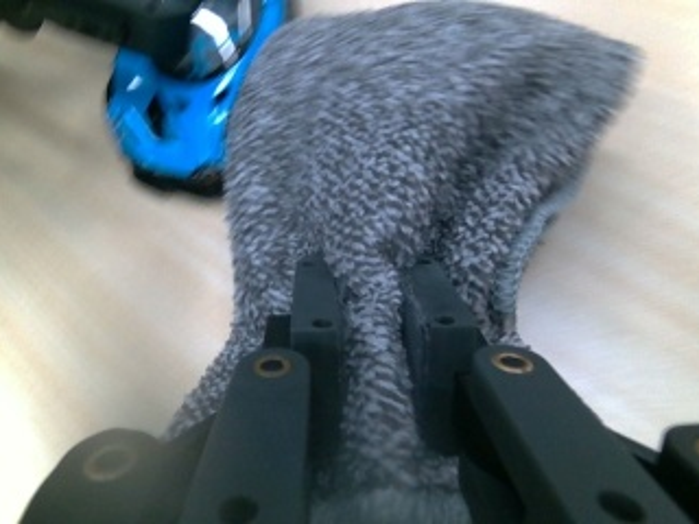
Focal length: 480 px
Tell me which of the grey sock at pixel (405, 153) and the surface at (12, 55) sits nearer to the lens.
grey sock at pixel (405, 153)
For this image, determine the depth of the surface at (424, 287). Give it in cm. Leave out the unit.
8
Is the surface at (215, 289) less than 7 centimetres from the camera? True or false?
False
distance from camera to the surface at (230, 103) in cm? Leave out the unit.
15
